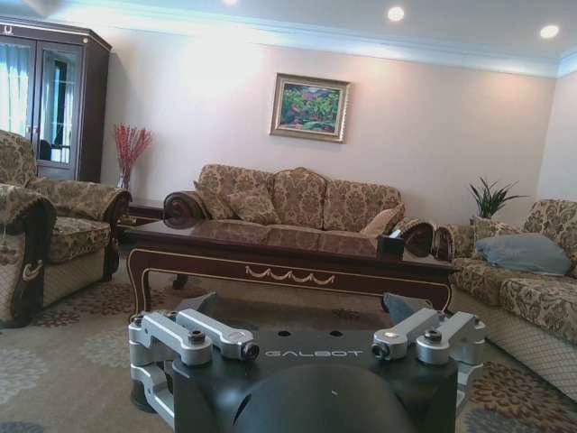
Check if the spot at pixel x=507, y=225 is closer to camera than the table near x=288, y=262.
=> No.
Do you think the spot at pixel x=540, y=104 or the spot at pixel x=59, y=327 is closer to the camera?
=> The spot at pixel x=59, y=327.
What's the range from the camera to the spot at pixel x=372, y=179 (meters)?
=> 3.85 m.
From this vantage point, how far off is the spot at pixel x=373, y=256 (meters)?
=> 1.80 m.
